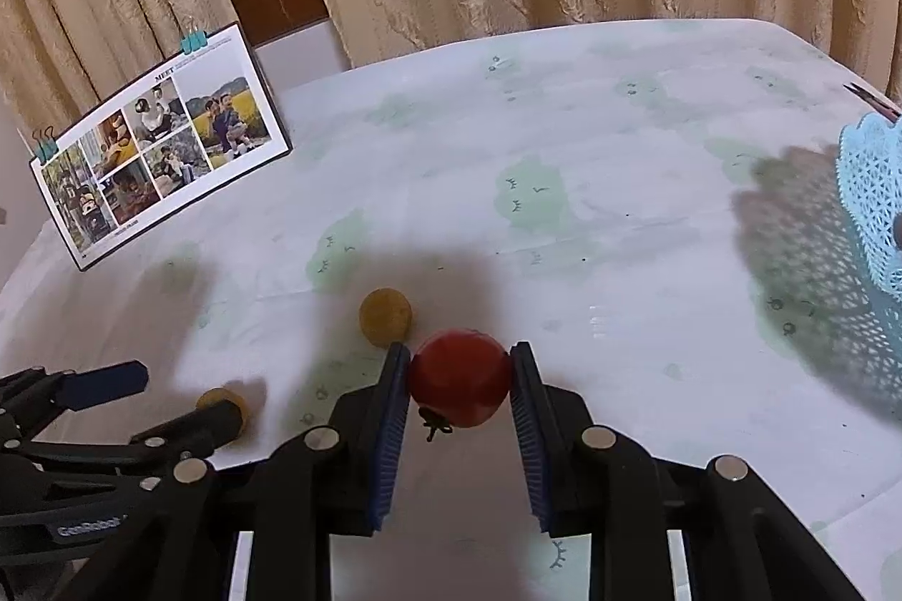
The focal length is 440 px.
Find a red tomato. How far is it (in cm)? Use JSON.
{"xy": [459, 378], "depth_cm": 10.7}
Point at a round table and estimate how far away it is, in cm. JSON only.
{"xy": [604, 149], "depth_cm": 27.8}
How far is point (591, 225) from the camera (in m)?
0.231
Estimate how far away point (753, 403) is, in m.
0.137
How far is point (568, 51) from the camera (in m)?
0.405
